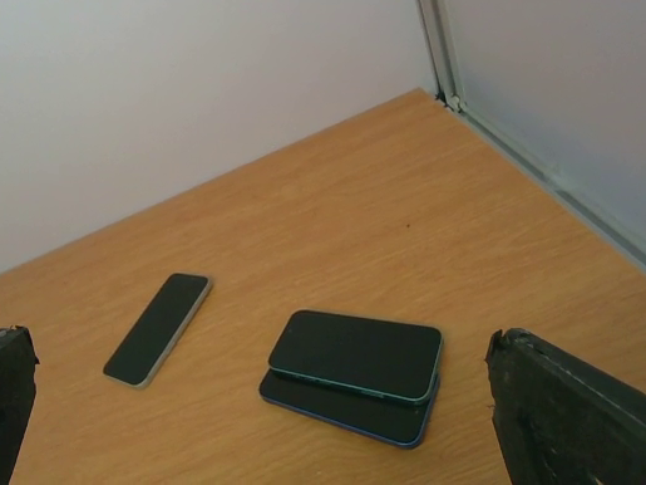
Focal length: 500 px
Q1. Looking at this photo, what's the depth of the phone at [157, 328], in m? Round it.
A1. 0.56m, roughly.

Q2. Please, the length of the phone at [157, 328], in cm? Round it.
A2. Estimated 14cm.

